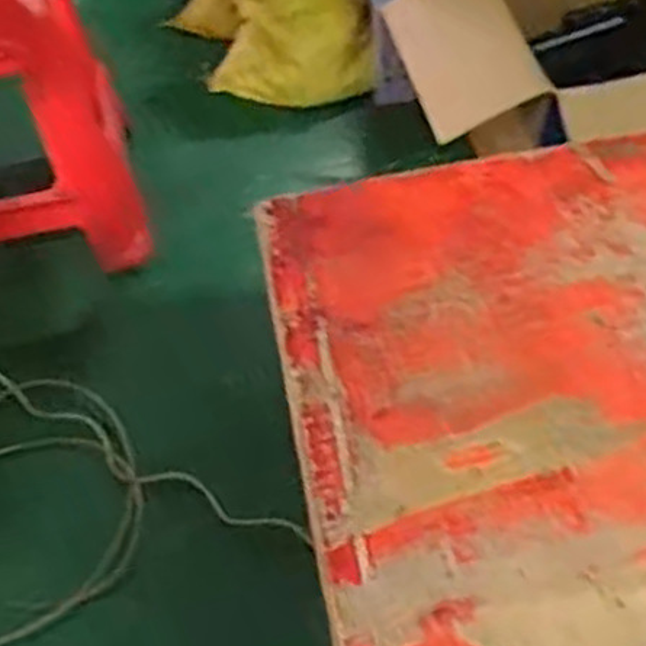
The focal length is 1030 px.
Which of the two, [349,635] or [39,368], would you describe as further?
[39,368]

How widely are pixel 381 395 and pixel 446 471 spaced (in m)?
0.077

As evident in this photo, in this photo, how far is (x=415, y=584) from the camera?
0.681 metres

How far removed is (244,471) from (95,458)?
0.278 m

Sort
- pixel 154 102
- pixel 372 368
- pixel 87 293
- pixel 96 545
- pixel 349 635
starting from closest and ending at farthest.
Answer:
pixel 349 635 < pixel 372 368 < pixel 96 545 < pixel 87 293 < pixel 154 102

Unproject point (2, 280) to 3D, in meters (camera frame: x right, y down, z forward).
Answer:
(-0.517, -0.068, 1.639)

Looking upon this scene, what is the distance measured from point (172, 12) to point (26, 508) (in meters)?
0.994

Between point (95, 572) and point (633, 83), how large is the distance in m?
1.029

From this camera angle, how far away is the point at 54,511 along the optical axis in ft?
4.885

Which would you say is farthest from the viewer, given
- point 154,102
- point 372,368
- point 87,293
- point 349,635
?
point 154,102

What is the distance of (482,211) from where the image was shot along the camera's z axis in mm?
841

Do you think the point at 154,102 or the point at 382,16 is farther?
the point at 154,102

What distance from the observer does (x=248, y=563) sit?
1.522 metres

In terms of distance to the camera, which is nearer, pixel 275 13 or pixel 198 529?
pixel 198 529

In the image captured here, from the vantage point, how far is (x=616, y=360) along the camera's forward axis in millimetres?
769

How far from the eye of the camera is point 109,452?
152.8 cm

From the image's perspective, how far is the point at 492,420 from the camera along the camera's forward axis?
748mm

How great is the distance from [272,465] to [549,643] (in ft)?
3.552

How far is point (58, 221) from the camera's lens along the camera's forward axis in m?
1.603

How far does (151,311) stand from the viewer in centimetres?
169.1

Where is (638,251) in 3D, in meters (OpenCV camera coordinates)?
(0.245, -0.055, 0.815)

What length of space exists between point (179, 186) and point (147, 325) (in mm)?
239

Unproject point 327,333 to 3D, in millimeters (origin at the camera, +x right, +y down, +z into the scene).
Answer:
(3, 8, 787)
